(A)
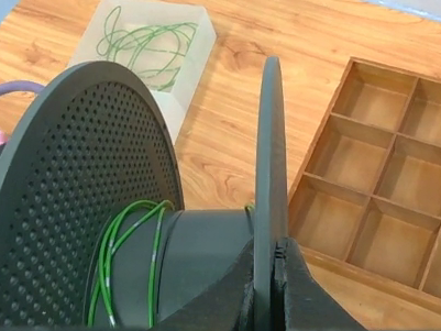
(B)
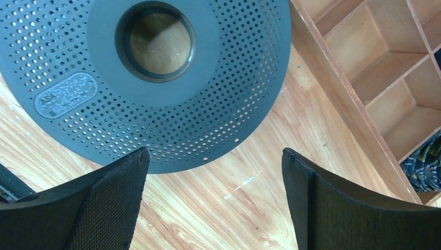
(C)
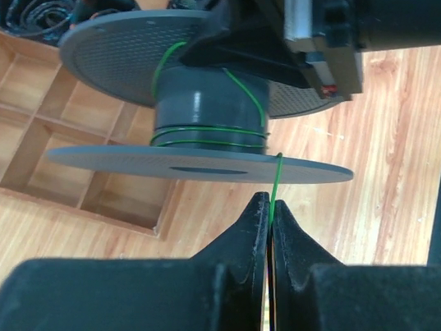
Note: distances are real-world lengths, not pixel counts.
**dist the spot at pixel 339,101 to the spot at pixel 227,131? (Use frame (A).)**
about 15.9cm

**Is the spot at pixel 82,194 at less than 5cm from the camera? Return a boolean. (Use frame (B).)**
false

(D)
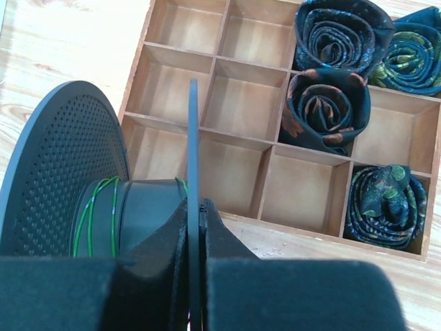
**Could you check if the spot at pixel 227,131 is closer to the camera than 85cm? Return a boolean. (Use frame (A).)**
true

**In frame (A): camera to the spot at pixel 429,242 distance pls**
about 50.6cm

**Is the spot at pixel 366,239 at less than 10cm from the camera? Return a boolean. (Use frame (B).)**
true

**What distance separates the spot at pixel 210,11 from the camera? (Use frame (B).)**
about 17.0cm

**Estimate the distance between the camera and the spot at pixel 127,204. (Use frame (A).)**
about 18.1cm

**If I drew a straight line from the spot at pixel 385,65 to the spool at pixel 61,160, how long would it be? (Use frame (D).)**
about 34.7cm

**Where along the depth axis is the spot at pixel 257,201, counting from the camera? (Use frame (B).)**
about 30.7cm

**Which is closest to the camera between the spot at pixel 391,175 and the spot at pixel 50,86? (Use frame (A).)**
the spot at pixel 50,86

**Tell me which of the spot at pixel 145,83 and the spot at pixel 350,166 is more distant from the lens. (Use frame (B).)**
the spot at pixel 350,166

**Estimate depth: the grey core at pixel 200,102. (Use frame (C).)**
about 21.4cm

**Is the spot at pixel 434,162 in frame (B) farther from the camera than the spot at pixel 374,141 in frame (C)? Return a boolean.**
false

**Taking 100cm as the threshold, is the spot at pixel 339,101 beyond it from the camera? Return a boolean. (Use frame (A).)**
false

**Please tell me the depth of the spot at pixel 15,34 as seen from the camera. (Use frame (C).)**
about 42.4cm

